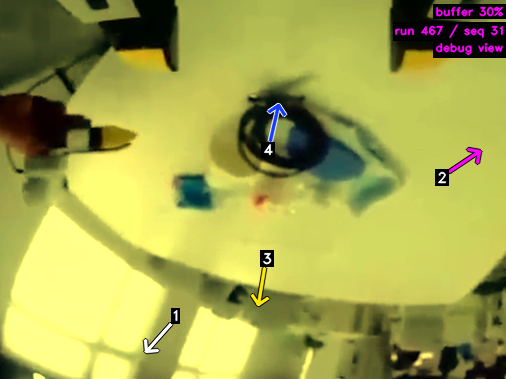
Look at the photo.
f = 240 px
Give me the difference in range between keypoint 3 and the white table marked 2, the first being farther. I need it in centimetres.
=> 218
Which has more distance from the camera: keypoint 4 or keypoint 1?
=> keypoint 1
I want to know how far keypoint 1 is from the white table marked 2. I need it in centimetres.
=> 338
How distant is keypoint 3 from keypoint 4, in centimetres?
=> 250
